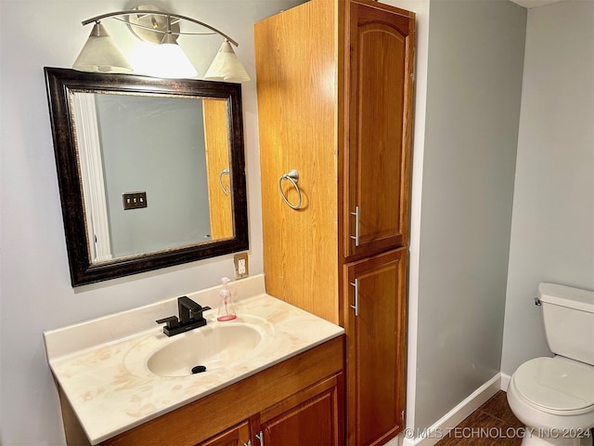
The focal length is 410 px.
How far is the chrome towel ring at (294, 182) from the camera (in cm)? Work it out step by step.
Endpoints: (291, 169), (297, 210)
Real size: about 17.4 cm
Size in pixels = sqrt((297 - 291)^2 + (210 - 169)^2) = 41 px
Distance = focal length * real size / size in pixels = 410 * 17.4 / 41 = 174.0 cm
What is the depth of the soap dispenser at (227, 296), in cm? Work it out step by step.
Endpoints: (226, 277), (226, 321)
Real size: about 19.1 cm
Size in pixels = 321 - 277 = 44 px
Distance = focal length * real size / size in pixels = 410 * 19.1 / 44 = 178.0 cm
